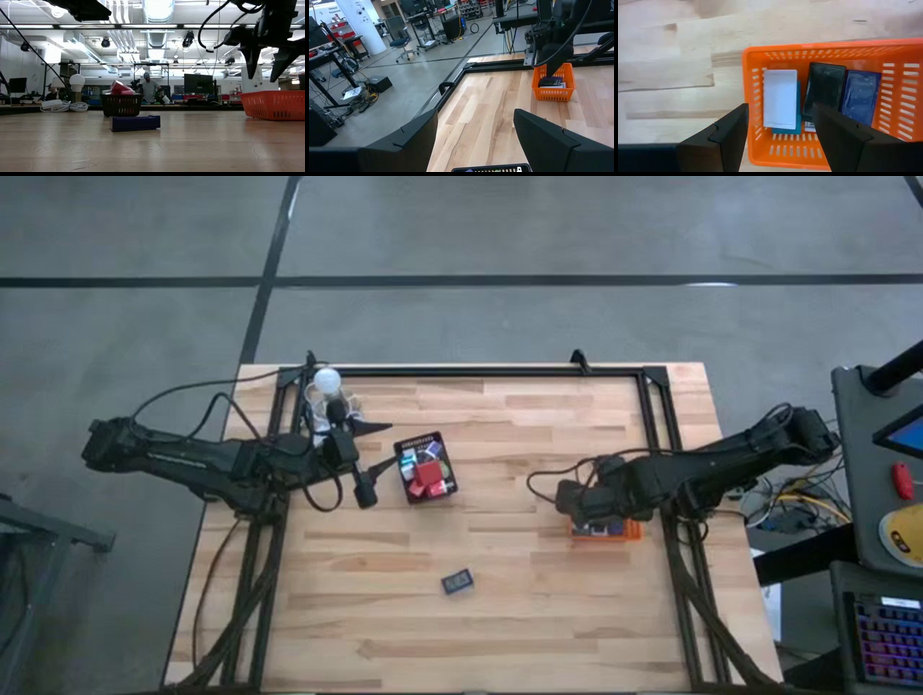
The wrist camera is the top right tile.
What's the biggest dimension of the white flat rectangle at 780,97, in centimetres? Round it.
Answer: 6 cm.
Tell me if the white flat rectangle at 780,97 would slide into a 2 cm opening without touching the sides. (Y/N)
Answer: N.
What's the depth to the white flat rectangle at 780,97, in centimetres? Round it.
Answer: 16 cm.
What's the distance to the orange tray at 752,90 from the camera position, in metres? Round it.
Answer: 0.15 m.
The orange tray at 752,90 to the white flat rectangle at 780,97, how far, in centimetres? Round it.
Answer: 3 cm.
